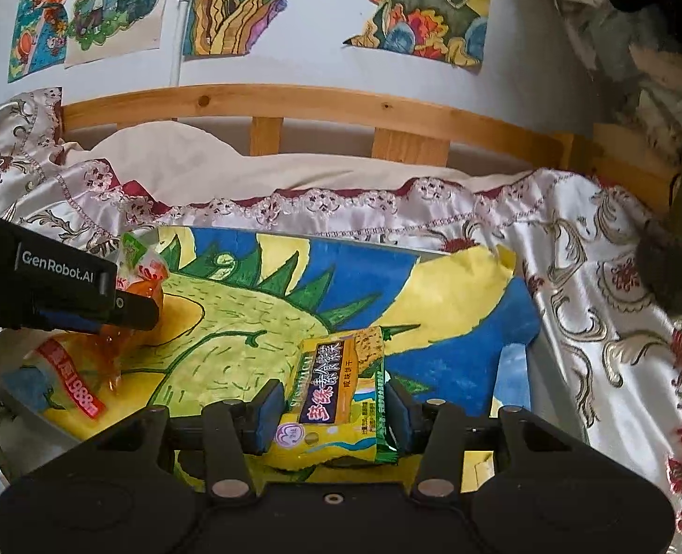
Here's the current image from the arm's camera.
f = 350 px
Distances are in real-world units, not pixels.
Input: Say how far pixel column 597, row 227 is from pixel column 219, row 281. Tell me briefly.
Output: I'd say 388 mm.
Input: Which one is closer up, pixel column 511, row 87 or pixel column 600, row 444? Tell me briefly.
Output: Should be pixel column 600, row 444.
Input: For this image, determine the depth of pixel column 458, row 295. Tell me briefly.
Output: Estimated at 274 mm.
Input: how far is pixel column 458, row 295 from pixel column 600, row 444 in real life
Tell me briefly.
Output: Just about 162 mm.
